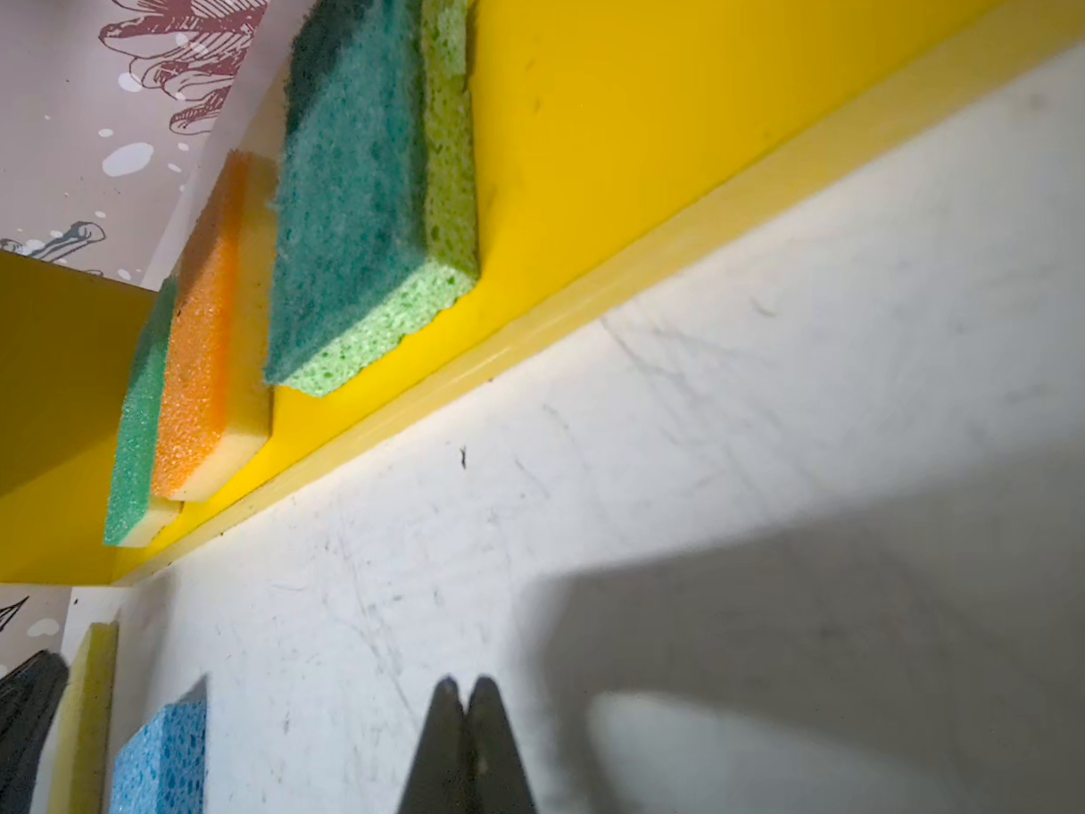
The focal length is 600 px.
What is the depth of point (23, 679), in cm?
25.3
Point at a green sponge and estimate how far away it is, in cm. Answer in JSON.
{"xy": [376, 184], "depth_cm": 12.5}
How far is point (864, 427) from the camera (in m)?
0.071
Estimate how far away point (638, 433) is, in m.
0.097
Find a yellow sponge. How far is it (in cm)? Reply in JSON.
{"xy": [86, 704], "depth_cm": 36.0}
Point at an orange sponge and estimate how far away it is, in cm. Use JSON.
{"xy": [216, 403], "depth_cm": 19.4}
